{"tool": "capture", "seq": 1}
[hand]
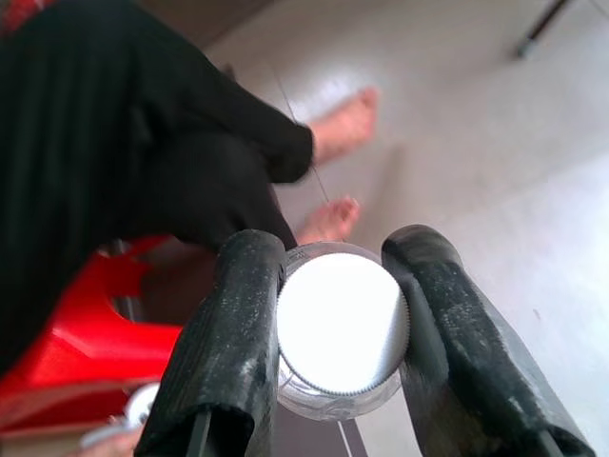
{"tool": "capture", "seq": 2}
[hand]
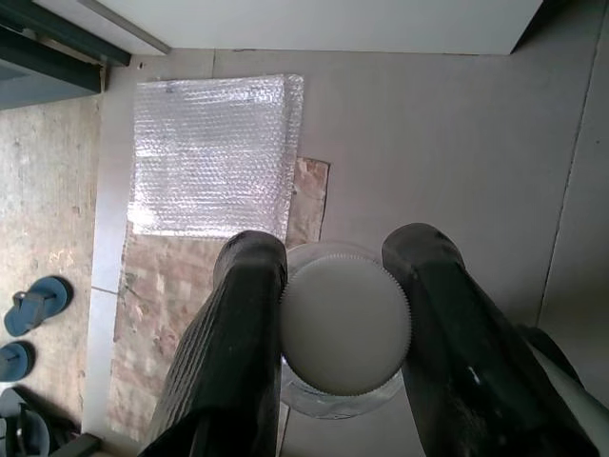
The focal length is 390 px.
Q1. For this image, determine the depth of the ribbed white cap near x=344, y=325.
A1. approximately 75 millimetres

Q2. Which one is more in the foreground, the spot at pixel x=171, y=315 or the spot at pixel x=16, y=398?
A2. the spot at pixel x=171, y=315

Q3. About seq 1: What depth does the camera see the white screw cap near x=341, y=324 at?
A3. approximately 76 millimetres

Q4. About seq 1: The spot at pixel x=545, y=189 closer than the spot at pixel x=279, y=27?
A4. yes

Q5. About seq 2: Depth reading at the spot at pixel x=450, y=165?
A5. approximately 603 millimetres

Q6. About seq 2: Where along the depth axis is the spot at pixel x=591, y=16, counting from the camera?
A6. approximately 539 millimetres

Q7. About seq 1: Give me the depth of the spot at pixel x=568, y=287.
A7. approximately 607 millimetres

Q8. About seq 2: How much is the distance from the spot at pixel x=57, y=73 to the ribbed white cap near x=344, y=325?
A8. approximately 816 millimetres

